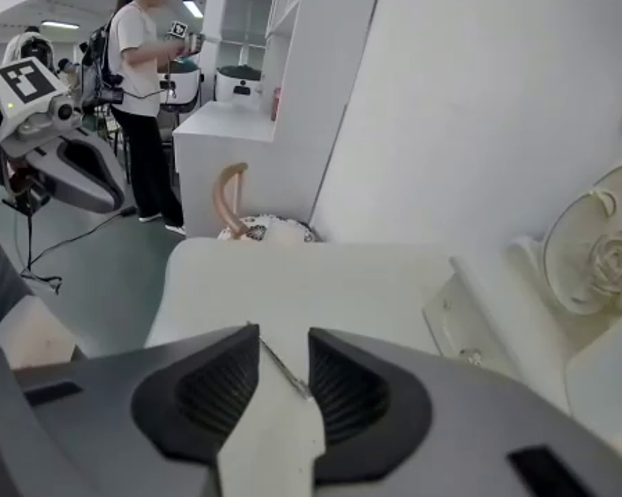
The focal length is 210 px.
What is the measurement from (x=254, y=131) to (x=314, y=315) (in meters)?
0.791

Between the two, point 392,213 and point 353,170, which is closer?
point 392,213

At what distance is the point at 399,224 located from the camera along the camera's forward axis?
48.2 cm

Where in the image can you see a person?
(146, 82)

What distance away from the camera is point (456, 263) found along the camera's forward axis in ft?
0.679

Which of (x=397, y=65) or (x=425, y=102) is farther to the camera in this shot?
(x=397, y=65)

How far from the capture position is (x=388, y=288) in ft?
0.915

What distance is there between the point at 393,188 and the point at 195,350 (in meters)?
0.528

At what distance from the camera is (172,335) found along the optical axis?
6.30 inches

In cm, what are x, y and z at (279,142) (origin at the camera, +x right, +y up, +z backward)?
(-11.0, 38.7, -70.0)

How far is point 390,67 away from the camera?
0.445m

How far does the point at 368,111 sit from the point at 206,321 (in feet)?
2.232

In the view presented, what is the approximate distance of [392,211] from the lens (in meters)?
0.503

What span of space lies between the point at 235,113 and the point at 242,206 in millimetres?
605

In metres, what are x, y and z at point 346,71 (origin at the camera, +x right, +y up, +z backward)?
(0.135, 0.603, -0.578)

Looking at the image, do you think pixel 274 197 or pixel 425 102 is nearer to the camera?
pixel 425 102

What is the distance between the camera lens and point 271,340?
0.612ft

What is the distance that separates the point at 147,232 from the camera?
1117 mm
